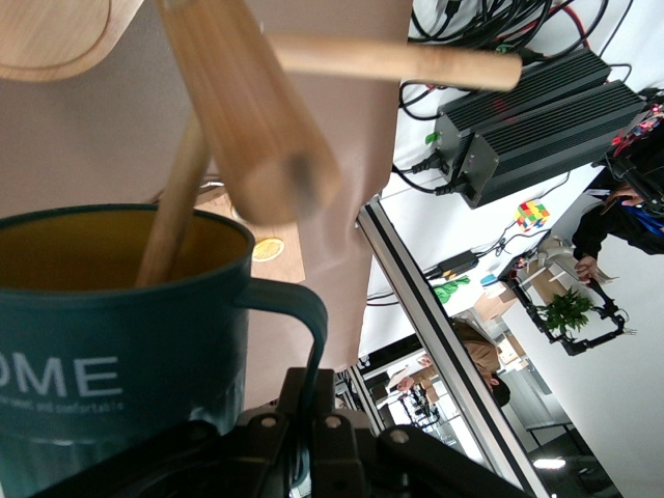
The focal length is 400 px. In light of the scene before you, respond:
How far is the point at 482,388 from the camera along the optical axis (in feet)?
1.745

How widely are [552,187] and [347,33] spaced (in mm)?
824

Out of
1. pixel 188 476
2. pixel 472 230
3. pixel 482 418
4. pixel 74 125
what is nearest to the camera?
pixel 188 476

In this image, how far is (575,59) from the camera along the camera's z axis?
57.4cm

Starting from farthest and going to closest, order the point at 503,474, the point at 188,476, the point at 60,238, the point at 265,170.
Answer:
the point at 503,474
the point at 60,238
the point at 188,476
the point at 265,170

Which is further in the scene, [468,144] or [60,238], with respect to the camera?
[468,144]

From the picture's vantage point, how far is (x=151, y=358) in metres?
0.096

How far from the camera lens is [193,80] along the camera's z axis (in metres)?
0.092

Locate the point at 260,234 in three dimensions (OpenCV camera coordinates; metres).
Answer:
(-0.110, -0.027, 0.595)

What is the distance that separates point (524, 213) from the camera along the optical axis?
103.2 cm

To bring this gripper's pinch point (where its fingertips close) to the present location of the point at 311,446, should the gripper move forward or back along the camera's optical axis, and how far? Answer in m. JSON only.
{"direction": "back", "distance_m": 0.059}

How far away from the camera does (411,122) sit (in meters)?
0.568

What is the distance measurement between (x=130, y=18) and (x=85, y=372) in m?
0.305

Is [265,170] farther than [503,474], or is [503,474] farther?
[503,474]

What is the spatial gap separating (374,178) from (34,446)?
21.65 inches

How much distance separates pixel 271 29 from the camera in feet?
1.185

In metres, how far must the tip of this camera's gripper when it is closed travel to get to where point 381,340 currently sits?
1.526

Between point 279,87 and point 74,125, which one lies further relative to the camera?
point 74,125

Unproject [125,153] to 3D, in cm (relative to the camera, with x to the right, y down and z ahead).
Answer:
(-21.2, -10.1, 40.3)

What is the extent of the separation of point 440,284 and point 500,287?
0.869ft

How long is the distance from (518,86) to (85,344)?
0.628 metres

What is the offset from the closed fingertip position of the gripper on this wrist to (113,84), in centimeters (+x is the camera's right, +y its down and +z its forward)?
(-18.0, -20.7, 17.7)

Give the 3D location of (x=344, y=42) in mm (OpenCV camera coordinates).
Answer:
(3, -57, 108)

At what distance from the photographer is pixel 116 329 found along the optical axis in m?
0.089

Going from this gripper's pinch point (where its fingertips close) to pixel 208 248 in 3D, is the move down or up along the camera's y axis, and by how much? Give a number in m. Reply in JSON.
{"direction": "up", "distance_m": 0.064}

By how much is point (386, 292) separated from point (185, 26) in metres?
1.079

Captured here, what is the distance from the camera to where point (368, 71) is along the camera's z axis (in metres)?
0.113
